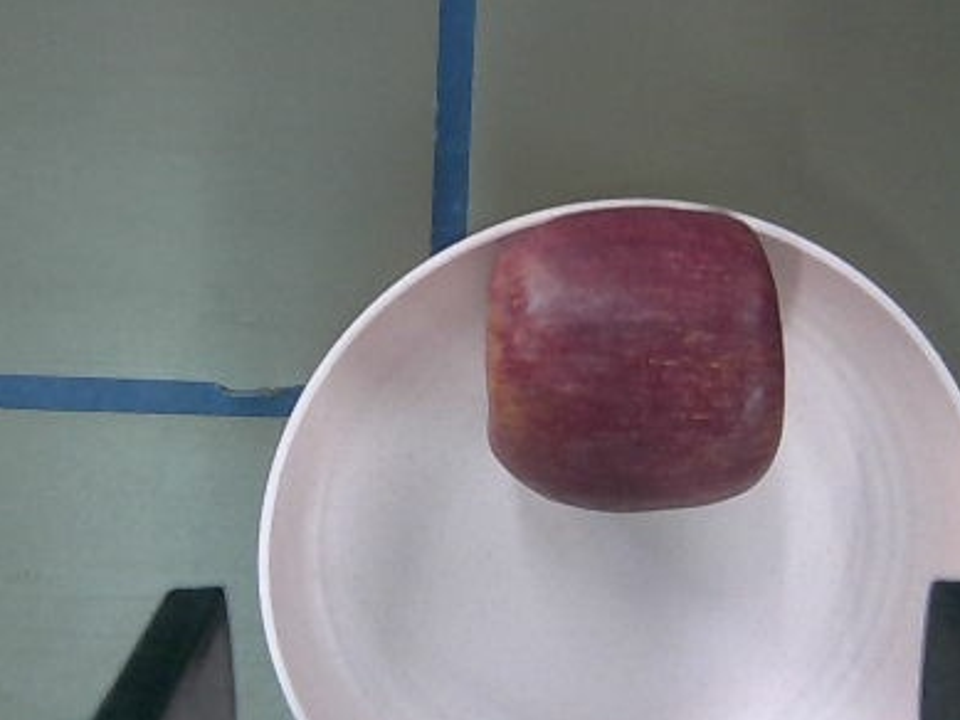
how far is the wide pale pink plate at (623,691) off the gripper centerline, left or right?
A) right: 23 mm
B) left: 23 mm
A) right: 23 mm

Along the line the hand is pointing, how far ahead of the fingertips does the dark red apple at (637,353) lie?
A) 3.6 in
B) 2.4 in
A) 3.6 in

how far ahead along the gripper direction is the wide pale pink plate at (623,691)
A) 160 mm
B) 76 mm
A) 160 mm

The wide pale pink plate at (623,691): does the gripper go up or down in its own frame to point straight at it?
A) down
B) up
A) down

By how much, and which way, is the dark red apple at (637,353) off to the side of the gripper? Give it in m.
right: 0.017 m

